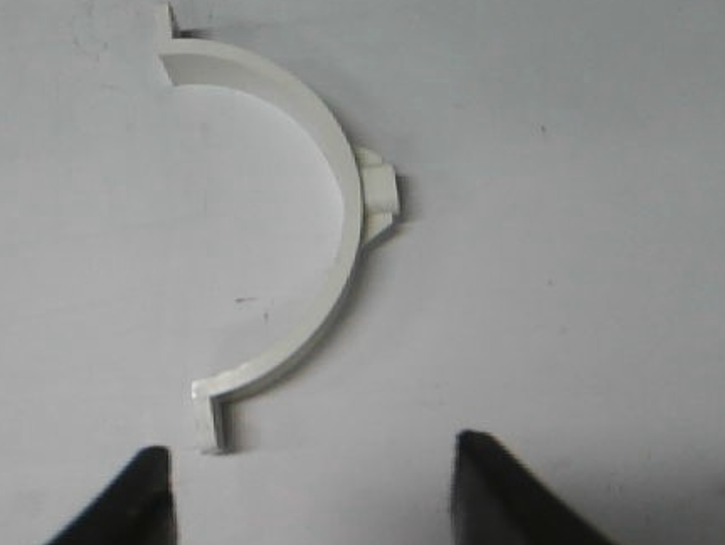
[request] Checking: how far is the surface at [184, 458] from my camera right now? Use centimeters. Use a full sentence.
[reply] The surface at [184, 458] appears at a camera distance of 26.3 cm.
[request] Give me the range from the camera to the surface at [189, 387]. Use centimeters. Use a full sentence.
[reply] From the lens, the surface at [189, 387] is about 27.1 cm away.
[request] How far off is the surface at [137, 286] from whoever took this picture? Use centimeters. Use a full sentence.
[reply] Relative to the camera, the surface at [137, 286] sits at a depth of 28.0 cm.
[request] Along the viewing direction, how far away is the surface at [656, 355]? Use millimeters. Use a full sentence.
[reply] The surface at [656, 355] is at a depth of 274 mm.
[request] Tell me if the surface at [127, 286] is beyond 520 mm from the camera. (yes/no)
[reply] No
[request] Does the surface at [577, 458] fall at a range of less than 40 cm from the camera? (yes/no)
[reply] Yes
